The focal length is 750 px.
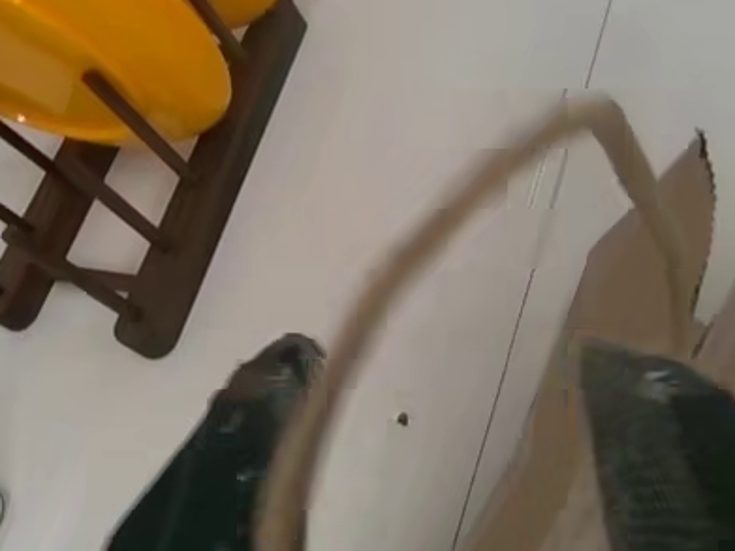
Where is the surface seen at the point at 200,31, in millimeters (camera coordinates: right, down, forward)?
(-66, -97, 300)

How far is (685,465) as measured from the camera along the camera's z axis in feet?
0.23

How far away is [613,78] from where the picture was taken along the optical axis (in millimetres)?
323

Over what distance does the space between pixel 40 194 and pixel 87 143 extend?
37 mm

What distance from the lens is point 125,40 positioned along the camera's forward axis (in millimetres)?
283

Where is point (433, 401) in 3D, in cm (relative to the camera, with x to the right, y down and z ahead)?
(2.6, 5.0, 29.2)

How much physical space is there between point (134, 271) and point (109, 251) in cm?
2.5

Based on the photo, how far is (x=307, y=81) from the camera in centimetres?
40.8

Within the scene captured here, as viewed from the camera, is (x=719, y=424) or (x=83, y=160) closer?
(x=719, y=424)

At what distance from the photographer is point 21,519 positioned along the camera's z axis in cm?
35.1

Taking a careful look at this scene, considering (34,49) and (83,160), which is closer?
(34,49)

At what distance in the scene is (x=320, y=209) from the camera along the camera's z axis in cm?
36.4

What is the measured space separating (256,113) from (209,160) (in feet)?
0.12

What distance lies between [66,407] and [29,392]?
0.03 metres

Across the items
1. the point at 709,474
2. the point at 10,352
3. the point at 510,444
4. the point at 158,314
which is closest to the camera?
the point at 709,474

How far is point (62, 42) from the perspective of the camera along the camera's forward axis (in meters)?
0.28

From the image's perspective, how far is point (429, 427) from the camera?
0.29 m

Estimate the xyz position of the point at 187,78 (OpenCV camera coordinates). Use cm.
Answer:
(-7.4, -8.1, 31.1)

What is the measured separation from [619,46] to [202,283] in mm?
219

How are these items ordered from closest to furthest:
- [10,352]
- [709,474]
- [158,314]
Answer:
[709,474] < [158,314] < [10,352]

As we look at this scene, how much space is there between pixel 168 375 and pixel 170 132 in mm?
115

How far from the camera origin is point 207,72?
1.035ft

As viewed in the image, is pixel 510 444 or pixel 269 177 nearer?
pixel 510 444
